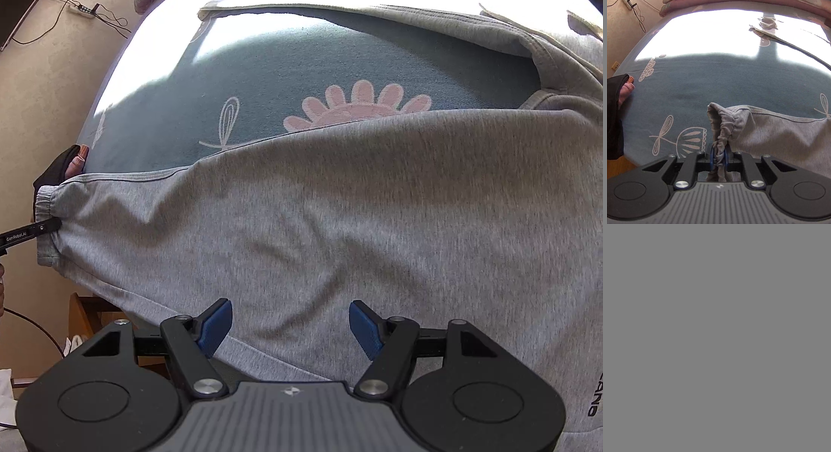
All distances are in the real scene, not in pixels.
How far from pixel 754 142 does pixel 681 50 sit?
17.38 inches

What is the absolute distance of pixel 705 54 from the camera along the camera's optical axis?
1.340 ft

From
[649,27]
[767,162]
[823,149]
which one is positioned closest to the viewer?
[767,162]

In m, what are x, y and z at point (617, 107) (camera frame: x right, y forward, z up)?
(-0.335, 0.329, 0.018)

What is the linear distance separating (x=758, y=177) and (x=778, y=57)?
1.273ft

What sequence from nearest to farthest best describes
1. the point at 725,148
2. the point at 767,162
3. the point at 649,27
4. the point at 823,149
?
the point at 767,162 → the point at 725,148 → the point at 823,149 → the point at 649,27

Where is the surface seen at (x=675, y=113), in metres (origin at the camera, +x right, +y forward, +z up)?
(-0.119, 0.338, -0.003)

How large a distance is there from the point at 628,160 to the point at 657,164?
1.189 feet

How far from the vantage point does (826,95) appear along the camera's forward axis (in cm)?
26.6

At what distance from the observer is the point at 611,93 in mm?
319

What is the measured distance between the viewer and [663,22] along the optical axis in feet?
2.237

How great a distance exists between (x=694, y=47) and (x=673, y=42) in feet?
0.464

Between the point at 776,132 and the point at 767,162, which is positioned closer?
the point at 767,162

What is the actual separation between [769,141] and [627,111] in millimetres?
464

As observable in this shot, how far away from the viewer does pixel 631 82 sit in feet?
1.432

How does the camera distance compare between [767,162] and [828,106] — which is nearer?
[767,162]

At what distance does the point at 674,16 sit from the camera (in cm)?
68.6

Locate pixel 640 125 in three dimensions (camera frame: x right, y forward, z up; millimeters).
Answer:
(-248, 350, -41)

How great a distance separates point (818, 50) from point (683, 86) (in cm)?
50.6

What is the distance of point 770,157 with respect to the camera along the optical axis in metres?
0.085

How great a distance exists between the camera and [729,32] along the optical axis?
44.6 cm

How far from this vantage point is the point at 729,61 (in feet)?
1.222

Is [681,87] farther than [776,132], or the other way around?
[681,87]
